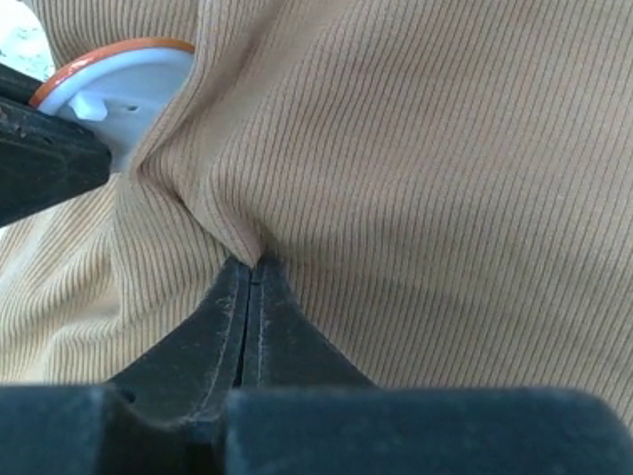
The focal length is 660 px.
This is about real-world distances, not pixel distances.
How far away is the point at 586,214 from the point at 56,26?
0.401 feet

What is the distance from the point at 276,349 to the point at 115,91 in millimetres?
67

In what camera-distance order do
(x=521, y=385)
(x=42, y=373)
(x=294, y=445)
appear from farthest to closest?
1. (x=42, y=373)
2. (x=521, y=385)
3. (x=294, y=445)

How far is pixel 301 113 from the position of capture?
131 mm

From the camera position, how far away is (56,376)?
0.169 meters

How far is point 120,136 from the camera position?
141 mm

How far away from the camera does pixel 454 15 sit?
12.3cm

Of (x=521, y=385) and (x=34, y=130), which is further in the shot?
(x=521, y=385)

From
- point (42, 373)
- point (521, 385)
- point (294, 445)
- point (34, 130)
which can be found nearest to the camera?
point (294, 445)

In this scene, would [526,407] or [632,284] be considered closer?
[526,407]

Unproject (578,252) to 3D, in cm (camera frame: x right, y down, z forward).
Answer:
(4.8, 0.3, 12.3)

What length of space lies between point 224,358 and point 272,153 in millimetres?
53

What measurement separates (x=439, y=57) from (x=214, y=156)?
0.049 metres

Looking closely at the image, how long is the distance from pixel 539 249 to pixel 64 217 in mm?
124

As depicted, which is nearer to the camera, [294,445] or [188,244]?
[294,445]

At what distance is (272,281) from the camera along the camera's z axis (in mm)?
128

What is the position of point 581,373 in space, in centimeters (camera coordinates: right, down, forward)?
(5.2, 2.6, 13.3)

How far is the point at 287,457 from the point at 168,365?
5.8cm

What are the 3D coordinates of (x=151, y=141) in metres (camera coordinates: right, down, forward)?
(-0.035, -0.020, 0.138)

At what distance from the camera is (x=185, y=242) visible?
0.484 ft

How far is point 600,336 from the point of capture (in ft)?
0.421

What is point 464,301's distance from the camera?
0.137 m

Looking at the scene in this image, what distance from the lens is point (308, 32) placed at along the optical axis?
133 millimetres
